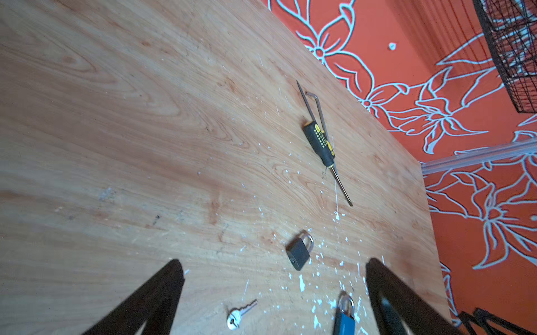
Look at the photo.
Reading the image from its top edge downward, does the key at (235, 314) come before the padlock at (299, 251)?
no
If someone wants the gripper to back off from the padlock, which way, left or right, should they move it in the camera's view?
left
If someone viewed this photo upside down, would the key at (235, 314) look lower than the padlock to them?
no
